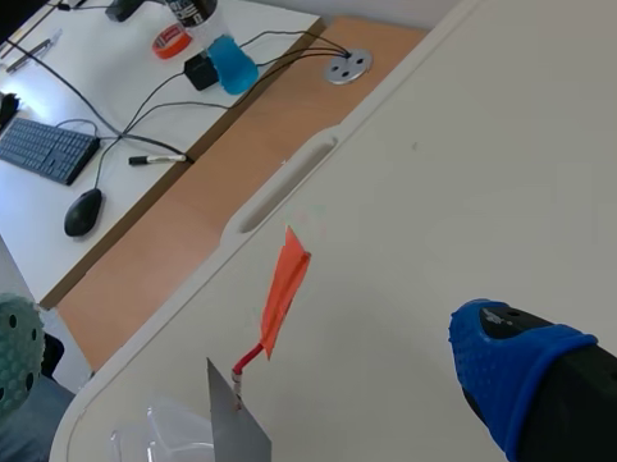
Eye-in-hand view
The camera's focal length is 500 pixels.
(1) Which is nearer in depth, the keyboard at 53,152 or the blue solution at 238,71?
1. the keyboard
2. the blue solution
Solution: 2
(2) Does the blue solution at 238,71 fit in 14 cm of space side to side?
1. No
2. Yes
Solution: 2
